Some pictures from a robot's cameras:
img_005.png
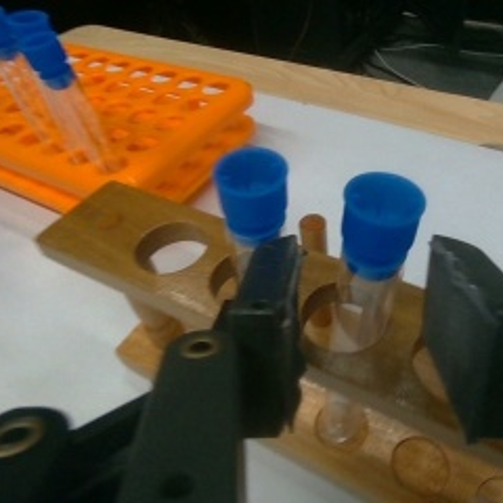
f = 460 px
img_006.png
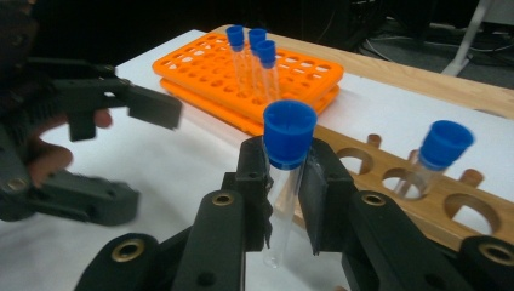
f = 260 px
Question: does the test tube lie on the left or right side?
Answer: right

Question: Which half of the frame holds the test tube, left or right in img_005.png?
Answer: left

